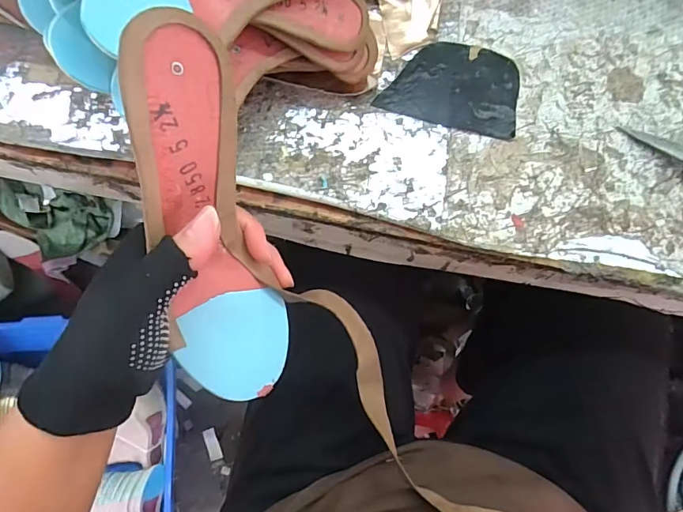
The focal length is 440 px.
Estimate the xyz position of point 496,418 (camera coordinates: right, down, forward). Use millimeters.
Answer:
(171, 179, 481)

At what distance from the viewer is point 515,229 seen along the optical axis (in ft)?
1.123

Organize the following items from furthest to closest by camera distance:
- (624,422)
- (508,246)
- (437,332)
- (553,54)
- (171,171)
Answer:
(437,332) > (624,422) > (553,54) > (508,246) > (171,171)

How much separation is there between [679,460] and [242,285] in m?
0.608

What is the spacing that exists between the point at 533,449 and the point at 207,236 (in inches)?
16.51

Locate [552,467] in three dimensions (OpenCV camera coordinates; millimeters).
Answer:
(212, 212, 438)

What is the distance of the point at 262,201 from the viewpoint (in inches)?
13.75

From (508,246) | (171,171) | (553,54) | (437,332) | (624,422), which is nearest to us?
(171,171)

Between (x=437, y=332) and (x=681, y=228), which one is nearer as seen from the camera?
(x=681, y=228)

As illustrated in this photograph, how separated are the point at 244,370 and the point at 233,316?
35mm

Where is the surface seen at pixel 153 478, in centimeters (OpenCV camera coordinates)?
(-39.8, 47.2, 92.6)

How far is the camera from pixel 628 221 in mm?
345

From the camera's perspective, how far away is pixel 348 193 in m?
0.350

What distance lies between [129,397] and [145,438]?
79.4 cm

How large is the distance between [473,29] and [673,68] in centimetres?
17.5

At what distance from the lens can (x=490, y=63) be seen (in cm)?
37.3

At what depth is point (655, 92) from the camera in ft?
1.220

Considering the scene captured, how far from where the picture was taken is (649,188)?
352mm

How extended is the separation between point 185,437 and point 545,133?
0.990 meters

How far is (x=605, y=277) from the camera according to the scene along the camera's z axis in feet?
1.118

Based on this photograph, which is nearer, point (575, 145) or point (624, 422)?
point (575, 145)

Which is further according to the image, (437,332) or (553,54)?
(437,332)

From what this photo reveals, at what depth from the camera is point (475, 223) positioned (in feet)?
1.126
